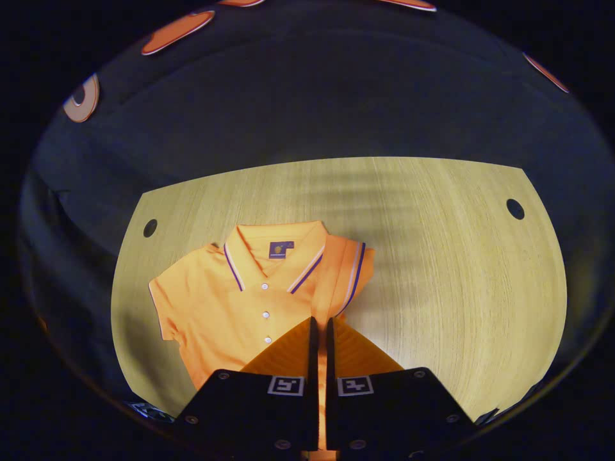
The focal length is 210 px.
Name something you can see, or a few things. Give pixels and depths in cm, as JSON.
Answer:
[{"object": "orange polo shirt", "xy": [221, 307], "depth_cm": 28.4}, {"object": "wooden table", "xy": [451, 255], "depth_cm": 25.7}]

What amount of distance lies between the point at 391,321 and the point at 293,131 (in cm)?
37.1

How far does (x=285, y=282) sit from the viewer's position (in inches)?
11.18

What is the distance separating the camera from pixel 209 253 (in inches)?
13.10

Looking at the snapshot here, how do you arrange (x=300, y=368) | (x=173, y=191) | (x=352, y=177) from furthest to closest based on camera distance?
(x=173, y=191) → (x=352, y=177) → (x=300, y=368)

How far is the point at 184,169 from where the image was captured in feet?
1.36

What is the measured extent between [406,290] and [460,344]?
13.6 cm

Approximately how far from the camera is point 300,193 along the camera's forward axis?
0.37 metres

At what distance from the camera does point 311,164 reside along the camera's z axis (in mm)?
397

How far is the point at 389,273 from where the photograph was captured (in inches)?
10.57

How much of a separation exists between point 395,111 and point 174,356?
2.004 ft

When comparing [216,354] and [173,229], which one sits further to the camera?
[173,229]

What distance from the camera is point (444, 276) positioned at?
0.24 meters

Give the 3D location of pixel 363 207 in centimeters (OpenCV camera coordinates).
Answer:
(9.2, -4.3, 32.8)

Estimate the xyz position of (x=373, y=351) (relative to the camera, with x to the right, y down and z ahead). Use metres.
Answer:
(0.035, 0.075, 0.089)

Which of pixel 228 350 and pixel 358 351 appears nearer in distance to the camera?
pixel 358 351

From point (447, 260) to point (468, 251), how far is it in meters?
0.05

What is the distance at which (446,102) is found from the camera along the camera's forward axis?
0.631 feet
